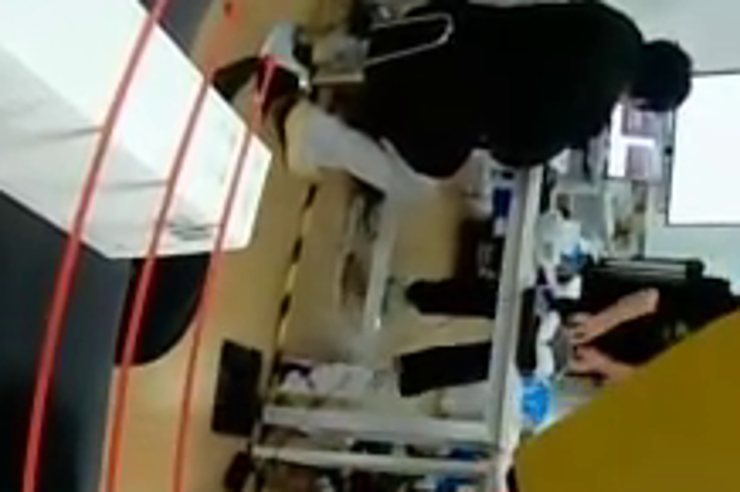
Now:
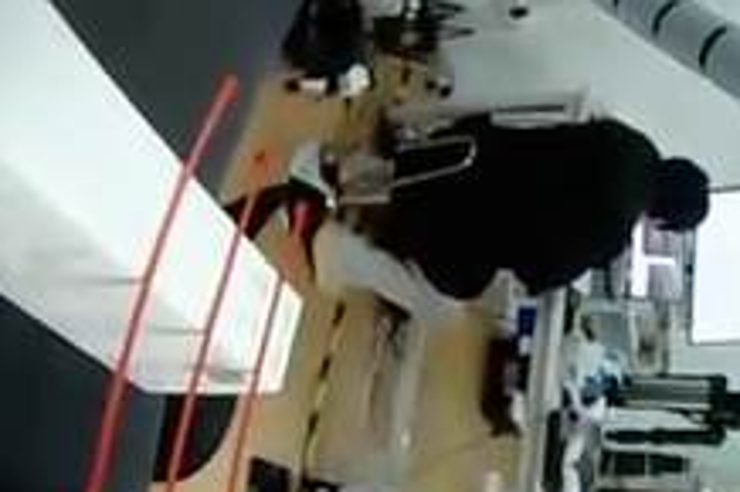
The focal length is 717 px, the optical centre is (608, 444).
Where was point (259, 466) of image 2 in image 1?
[231, 349]
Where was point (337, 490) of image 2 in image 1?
[309, 372]
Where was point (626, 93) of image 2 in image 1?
out of view
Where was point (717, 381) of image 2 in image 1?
[693, 266]
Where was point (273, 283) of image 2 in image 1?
[241, 133]
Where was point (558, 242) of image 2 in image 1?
[536, 116]
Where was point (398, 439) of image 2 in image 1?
[371, 320]
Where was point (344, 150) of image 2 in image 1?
[318, 32]
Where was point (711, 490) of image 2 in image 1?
hidden
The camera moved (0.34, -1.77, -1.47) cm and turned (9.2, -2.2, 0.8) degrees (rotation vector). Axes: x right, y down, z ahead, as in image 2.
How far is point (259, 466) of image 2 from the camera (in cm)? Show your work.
In image 1: (231, 349)
Lens distortion: too large to triangulate
Depth by eye ~ 175.8 cm
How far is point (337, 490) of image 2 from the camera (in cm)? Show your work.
In image 1: (309, 372)
Lens distortion: too large to triangulate
Depth by eye ~ 206.9 cm
